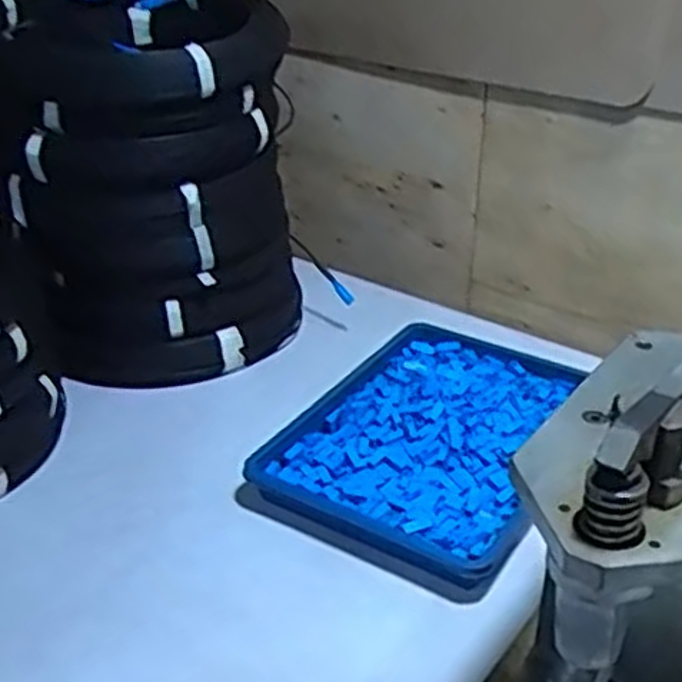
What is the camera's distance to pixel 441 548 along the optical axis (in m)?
0.73

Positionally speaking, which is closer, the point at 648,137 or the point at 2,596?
the point at 2,596

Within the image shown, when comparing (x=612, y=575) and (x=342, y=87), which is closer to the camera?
(x=612, y=575)

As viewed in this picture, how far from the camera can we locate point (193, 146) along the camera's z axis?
2.770 feet

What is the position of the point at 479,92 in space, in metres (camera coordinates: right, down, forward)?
(0.164, -0.294, 1.095)

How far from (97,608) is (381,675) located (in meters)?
0.23

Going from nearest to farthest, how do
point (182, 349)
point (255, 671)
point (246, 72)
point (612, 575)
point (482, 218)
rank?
point (612, 575) < point (255, 671) < point (246, 72) < point (182, 349) < point (482, 218)

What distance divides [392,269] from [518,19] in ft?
1.21

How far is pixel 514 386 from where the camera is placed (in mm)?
907

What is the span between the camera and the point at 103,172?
843 millimetres

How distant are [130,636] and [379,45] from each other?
2.488 feet

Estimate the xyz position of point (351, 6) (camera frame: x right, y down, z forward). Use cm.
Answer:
(1.2, -37.1, 103.8)

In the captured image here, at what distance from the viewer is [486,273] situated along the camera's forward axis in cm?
120.4

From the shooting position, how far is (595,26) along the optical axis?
1078mm

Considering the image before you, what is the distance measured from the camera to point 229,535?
2.572ft

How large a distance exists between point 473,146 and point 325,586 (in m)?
0.60

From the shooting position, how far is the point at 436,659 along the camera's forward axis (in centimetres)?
65.1

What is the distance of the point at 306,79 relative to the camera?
1152 millimetres

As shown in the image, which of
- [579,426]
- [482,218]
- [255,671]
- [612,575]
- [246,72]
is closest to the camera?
[612,575]

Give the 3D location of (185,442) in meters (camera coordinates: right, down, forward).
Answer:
(-0.153, 0.100, 0.900)

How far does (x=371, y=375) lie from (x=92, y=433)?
0.28 meters

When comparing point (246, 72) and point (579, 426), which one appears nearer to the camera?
point (579, 426)

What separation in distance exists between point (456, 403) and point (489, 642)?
28.2 centimetres
